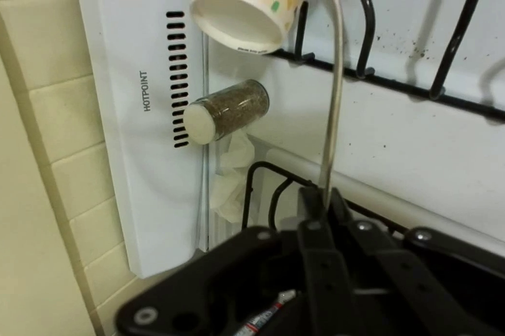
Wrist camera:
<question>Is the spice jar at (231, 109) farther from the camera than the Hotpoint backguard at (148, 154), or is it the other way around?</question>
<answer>That would be the Hotpoint backguard.</answer>
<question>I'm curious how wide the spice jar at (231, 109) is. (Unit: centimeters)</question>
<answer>Maybe 4.1 centimeters.</answer>
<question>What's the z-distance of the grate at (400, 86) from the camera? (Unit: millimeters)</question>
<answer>It's roughly 297 millimeters from the lens.</answer>
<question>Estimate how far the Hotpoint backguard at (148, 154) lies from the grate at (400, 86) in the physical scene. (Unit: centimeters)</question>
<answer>It comes to 27.6 centimeters.</answer>
